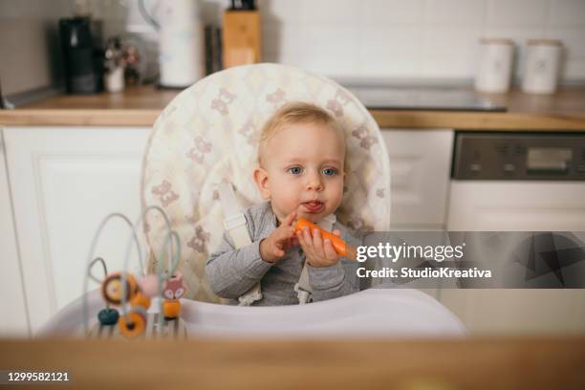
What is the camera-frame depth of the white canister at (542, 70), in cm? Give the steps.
Opposite edges: (545, 39), (537, 94)
Actual size across the view ~ 18.4 cm
Apparent size = sqrt((545 - 537)**2 + (94 - 39)**2) = 56 px
Focal length ~ 520 px
Distance = focal length * actual size / apparent size = 520 * 18.4 / 56 = 170.9 cm
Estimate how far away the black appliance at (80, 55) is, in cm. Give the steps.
Opposite edges: (78, 16), (86, 94)
Actual size across the view ~ 23.7 cm
Apparent size = sqrt((86 - 78)**2 + (94 - 16)**2) = 78 px
Distance = focal length * actual size / apparent size = 520 * 23.7 / 78 = 158.0 cm
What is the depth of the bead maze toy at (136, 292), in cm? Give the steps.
Opposite edges: (142, 207), (143, 337)
Actual size across the view ~ 15.0 cm
Apparent size = sqrt((143 - 142)**2 + (337 - 207)**2) = 130 px
Distance = focal length * actual size / apparent size = 520 * 15.0 / 130 = 60.0 cm
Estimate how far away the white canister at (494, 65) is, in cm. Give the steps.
Opposite edges: (497, 38), (491, 93)
Actual size across the view ~ 18.5 cm
Apparent size = sqrt((497 - 491)**2 + (93 - 38)**2) = 55 px
Distance = focal length * actual size / apparent size = 520 * 18.5 / 55 = 174.9 cm
